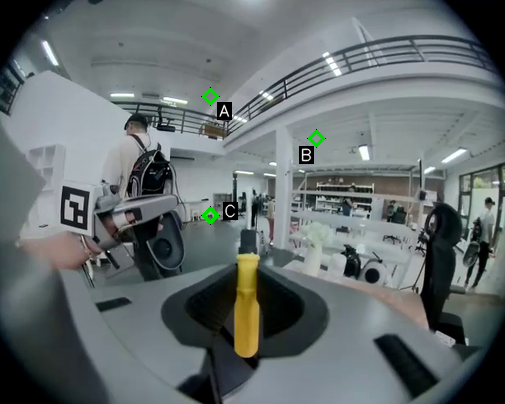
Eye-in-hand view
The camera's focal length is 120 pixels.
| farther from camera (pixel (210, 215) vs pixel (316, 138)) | pixel (210, 215) |
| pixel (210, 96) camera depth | 15.3 ft |
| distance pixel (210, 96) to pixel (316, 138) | 17.1 ft |
